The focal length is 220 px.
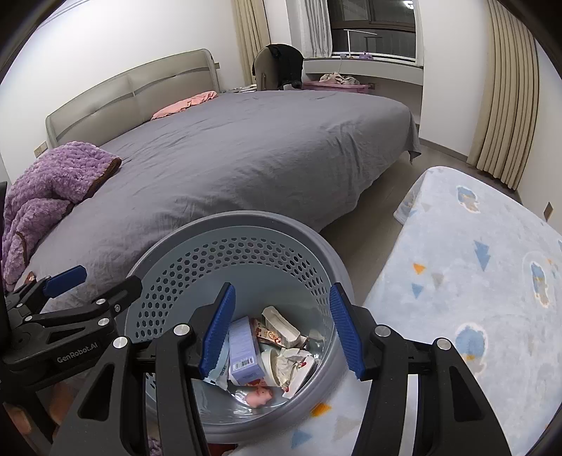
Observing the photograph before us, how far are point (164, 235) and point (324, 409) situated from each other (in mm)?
316

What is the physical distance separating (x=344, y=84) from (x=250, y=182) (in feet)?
7.02

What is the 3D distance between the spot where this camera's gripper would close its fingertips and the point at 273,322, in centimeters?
25.8

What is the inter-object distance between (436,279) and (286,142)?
15.76 inches

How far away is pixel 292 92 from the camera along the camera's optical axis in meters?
1.12

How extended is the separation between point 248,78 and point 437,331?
10.123ft

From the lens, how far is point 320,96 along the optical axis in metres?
0.87

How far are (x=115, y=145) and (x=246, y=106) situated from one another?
100.9 centimetres

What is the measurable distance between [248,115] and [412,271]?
0.73m

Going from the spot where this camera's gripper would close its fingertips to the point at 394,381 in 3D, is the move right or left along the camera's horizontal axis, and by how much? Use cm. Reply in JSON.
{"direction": "right", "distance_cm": 3.3}

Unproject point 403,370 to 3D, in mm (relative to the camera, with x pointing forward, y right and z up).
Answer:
(52, 39, -43)

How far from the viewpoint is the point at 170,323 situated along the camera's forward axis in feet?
0.90

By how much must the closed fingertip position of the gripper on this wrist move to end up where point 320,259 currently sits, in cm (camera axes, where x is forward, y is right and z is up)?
(9.0, 3.8, 1.6)

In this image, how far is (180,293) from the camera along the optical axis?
0.30 metres

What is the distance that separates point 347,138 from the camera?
1.779ft

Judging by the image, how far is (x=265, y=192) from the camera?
416 millimetres

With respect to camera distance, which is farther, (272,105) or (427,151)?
(427,151)

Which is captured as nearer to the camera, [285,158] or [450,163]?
[285,158]

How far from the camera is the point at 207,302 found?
33.7cm

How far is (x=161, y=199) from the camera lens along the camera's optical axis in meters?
0.33

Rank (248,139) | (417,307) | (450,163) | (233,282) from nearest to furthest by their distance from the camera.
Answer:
1. (417,307)
2. (233,282)
3. (248,139)
4. (450,163)

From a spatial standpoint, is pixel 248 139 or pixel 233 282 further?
pixel 248 139

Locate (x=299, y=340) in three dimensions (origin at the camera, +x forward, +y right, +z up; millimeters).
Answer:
(347, 29, -176)

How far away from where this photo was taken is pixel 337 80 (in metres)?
1.78

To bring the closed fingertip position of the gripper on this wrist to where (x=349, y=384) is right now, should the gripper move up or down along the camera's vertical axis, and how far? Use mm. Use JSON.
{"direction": "down", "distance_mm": 78}

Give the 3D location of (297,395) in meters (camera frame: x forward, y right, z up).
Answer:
(0.120, 0.010, -0.108)

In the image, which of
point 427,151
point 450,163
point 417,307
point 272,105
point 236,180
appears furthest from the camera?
point 427,151
